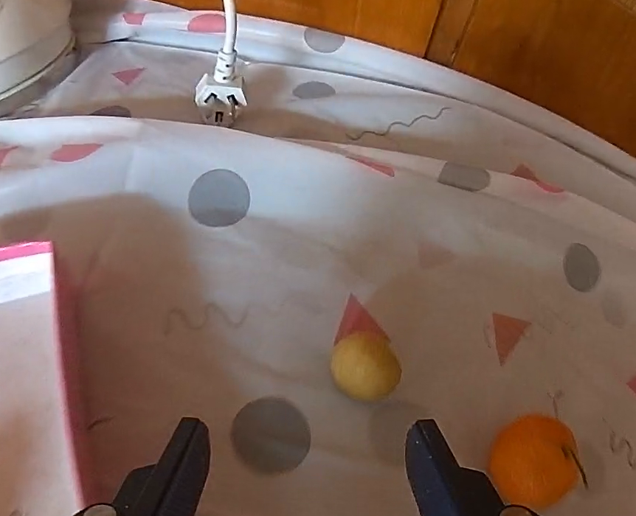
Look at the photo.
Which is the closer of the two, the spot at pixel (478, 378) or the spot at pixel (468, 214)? the spot at pixel (478, 378)
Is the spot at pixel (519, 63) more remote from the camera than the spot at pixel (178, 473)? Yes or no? yes
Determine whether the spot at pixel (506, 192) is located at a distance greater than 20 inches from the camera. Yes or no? no
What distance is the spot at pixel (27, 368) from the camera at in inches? 6.1 inches
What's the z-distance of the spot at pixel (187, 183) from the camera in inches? 8.5 inches
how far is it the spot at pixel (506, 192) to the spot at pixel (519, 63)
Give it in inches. 5.8 inches
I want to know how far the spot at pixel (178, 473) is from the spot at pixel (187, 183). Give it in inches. 6.4 inches
